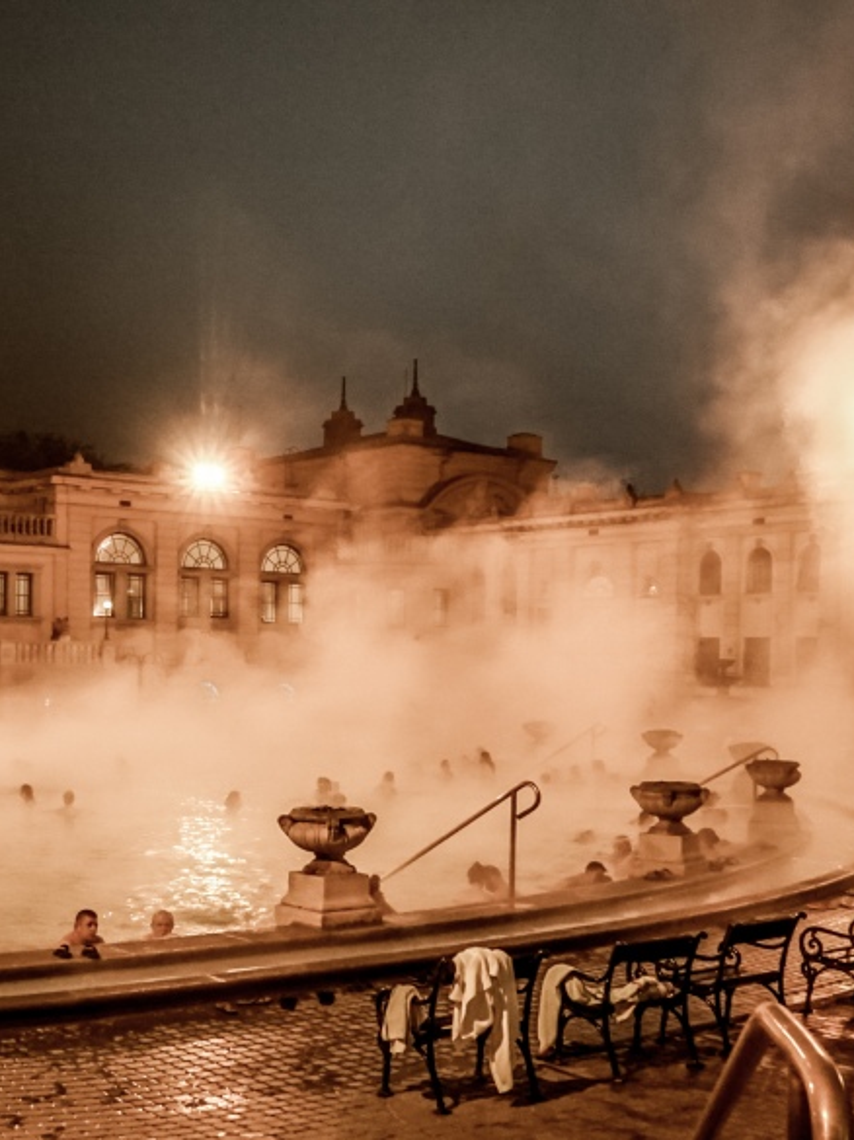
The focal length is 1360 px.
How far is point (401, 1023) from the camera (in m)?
7.285
